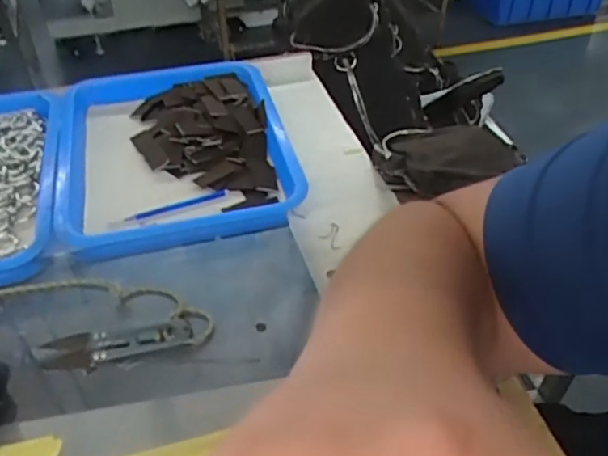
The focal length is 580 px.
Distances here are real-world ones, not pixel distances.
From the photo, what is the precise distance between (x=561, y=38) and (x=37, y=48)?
1983mm

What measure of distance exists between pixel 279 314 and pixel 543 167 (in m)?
0.211

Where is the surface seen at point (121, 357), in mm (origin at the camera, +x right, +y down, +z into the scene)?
(-127, 90, 407)

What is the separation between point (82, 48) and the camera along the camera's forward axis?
2.239 meters

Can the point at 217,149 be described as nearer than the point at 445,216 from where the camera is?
No

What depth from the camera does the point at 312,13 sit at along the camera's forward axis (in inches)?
29.12

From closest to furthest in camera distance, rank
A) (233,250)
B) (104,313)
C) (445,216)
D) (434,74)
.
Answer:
(445,216)
(104,313)
(233,250)
(434,74)

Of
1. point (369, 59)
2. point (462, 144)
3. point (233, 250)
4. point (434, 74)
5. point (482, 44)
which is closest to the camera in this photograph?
point (233, 250)

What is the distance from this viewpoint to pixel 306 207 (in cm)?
54.2

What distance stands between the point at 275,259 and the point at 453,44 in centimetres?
195.8

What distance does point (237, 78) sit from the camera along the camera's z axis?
2.254 ft

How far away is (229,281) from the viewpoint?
467 millimetres

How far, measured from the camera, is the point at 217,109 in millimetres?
636

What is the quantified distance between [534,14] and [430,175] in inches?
87.79

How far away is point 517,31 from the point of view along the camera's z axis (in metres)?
2.381

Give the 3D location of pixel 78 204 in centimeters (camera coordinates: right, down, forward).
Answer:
(-20.6, -2.1, 53.3)

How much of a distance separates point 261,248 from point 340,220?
89 millimetres

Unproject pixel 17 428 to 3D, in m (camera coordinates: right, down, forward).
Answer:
(-0.180, 0.126, 0.367)

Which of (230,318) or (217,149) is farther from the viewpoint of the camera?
(217,149)

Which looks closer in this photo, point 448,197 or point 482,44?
point 448,197

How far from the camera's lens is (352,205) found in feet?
1.836

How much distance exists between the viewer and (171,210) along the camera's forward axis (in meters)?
0.536

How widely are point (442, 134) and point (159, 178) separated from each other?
0.293 metres
